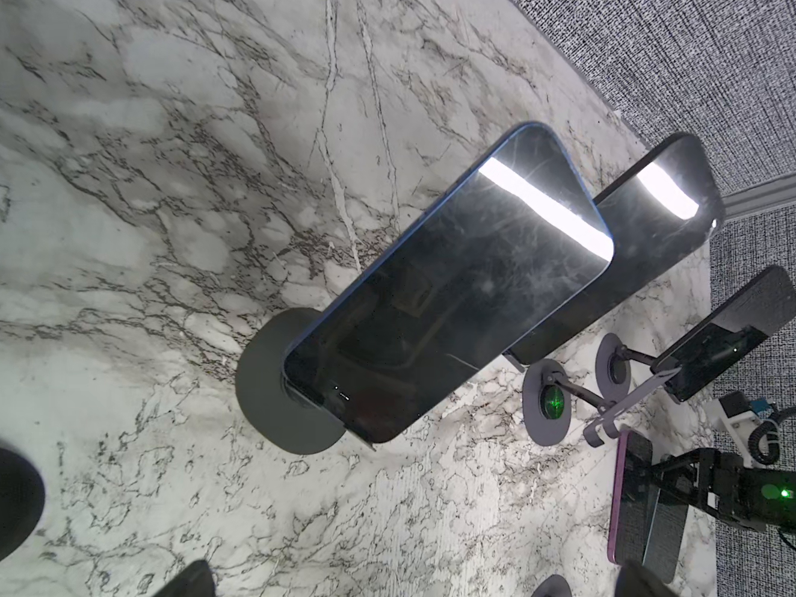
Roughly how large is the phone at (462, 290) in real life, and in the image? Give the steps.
True span ≈ 14.0 cm
Edge pixels: (333, 415), (580, 177)
Span in the image = √((580 - 333)² + (415 - 177)²) = 343 px
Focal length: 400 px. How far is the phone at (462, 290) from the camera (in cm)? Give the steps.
Distance from the camera = focal length · true span / span in the image = 400 · 14.0 / 343 = 16.3 cm
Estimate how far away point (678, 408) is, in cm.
60.6
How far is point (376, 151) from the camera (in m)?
0.29
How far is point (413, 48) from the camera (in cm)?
32.3
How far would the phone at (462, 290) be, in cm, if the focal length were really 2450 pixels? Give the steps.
Distance from the camera = focal length · true span / span in the image = 2450 · 14.0 / 343 = 100.0 cm
